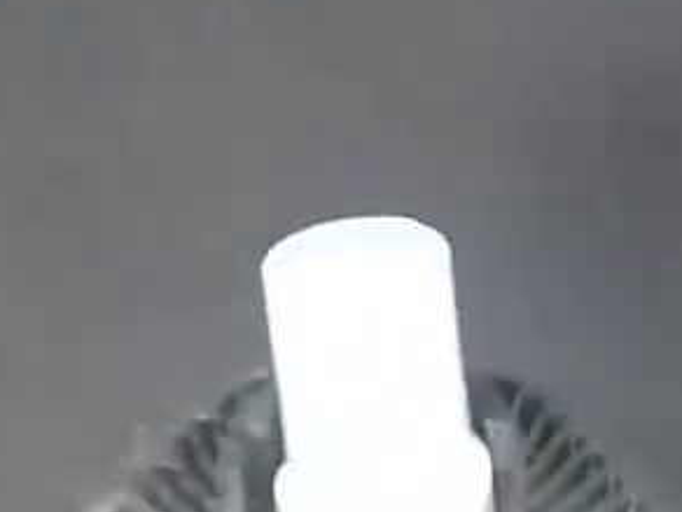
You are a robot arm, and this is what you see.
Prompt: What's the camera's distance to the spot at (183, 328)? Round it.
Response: Roughly 21cm

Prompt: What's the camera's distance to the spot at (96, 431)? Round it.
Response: Roughly 21cm

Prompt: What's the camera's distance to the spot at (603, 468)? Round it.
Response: Roughly 11cm

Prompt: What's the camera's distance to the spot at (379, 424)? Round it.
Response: Roughly 11cm

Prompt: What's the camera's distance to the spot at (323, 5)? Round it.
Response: Roughly 20cm

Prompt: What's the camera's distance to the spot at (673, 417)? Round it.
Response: Roughly 22cm

